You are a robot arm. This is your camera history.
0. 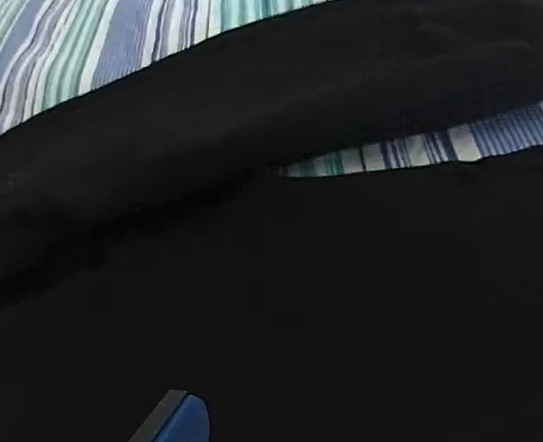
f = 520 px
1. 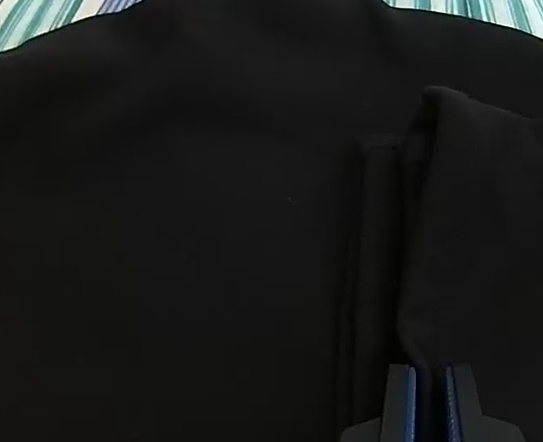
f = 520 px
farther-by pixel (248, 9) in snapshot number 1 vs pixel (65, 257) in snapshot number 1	3.9 cm
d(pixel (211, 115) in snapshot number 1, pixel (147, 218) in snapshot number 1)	4.1 cm
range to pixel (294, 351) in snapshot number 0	25.7 cm
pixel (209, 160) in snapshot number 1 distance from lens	16.6 cm
